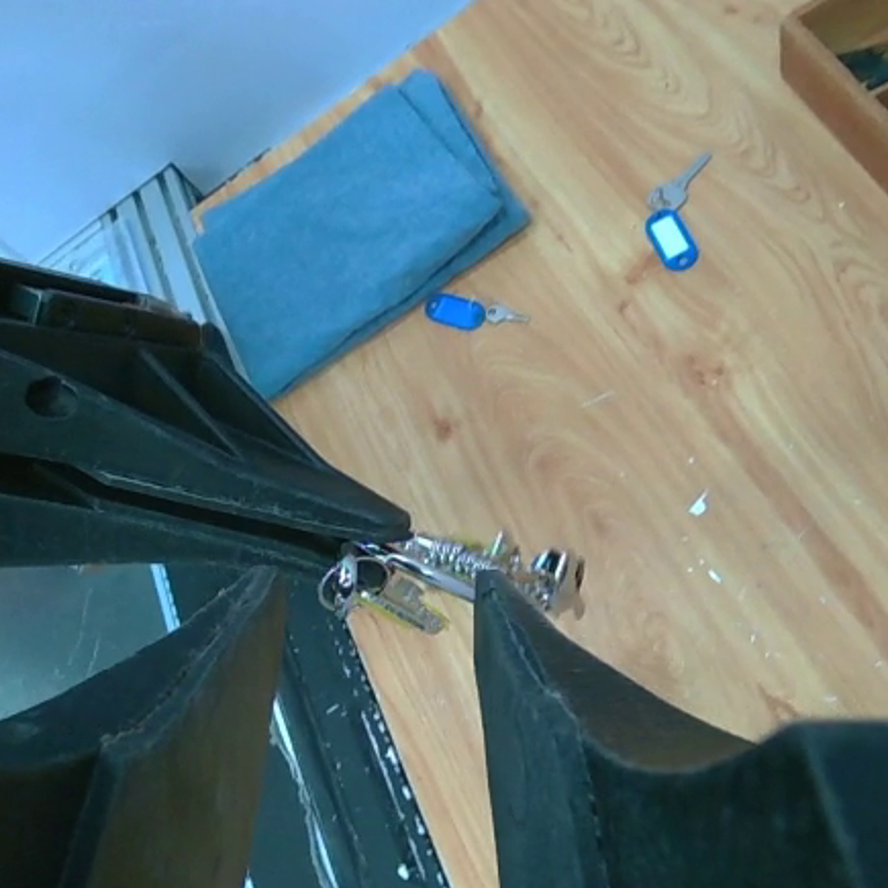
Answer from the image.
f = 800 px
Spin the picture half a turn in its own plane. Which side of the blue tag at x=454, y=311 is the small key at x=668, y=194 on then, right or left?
left
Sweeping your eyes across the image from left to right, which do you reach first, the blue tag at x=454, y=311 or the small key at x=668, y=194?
the blue tag
